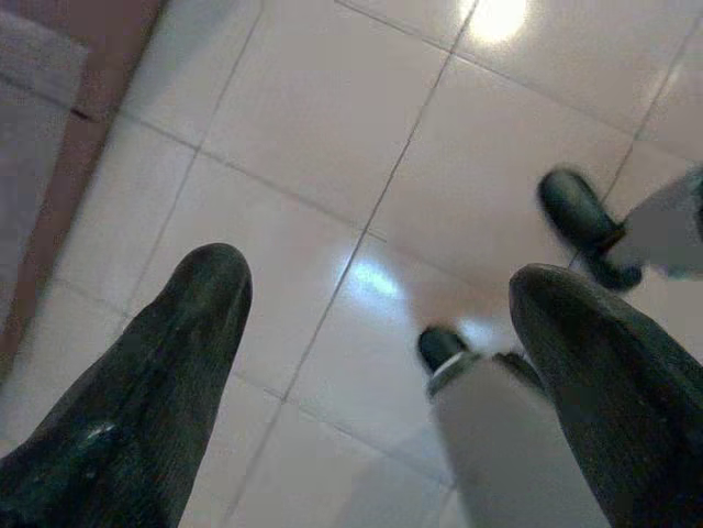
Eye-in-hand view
deeper of the spot at pixel (x=296, y=349) and the spot at pixel (x=562, y=406)	The spot at pixel (x=296, y=349).
farther target (the spot at pixel (x=462, y=80), the spot at pixel (x=586, y=408))	The spot at pixel (x=462, y=80).
Euclidean distance the spot at pixel (x=291, y=212) to the spot at pixel (x=562, y=406)	615 mm.
closer to viewer the spot at pixel (x=138, y=373) vs the spot at pixel (x=591, y=208)	The spot at pixel (x=138, y=373).
3D distance between the spot at pixel (x=138, y=373) and the spot at pixel (x=462, y=80)	659 mm.
the spot at pixel (x=291, y=212) depth value	677 mm.
